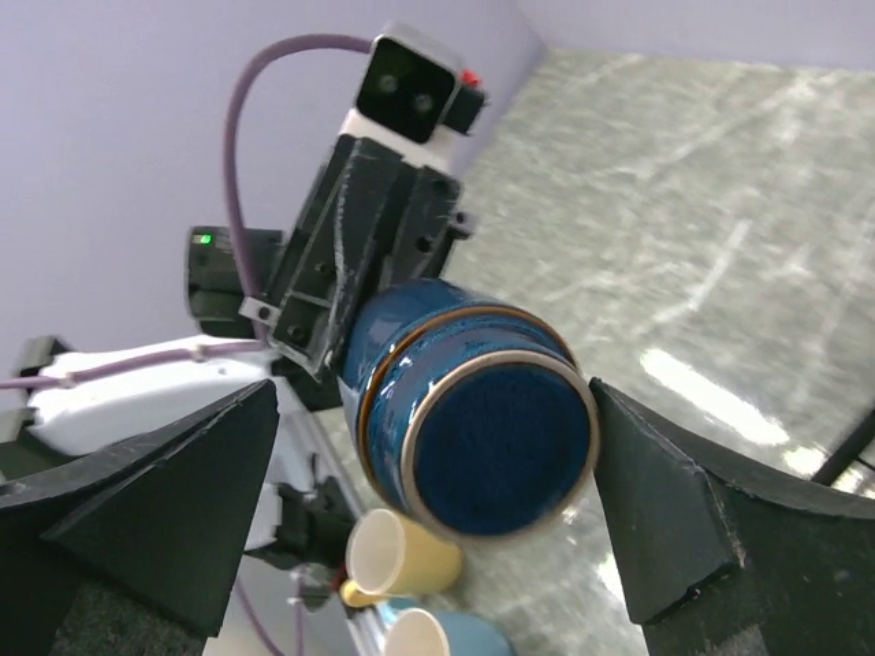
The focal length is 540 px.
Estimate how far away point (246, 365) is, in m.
0.366
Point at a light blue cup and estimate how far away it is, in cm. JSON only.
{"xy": [417, 632], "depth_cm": 48.4}
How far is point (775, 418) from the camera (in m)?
0.432
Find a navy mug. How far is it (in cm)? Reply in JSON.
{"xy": [469, 406], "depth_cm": 11.4}
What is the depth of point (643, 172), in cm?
62.3
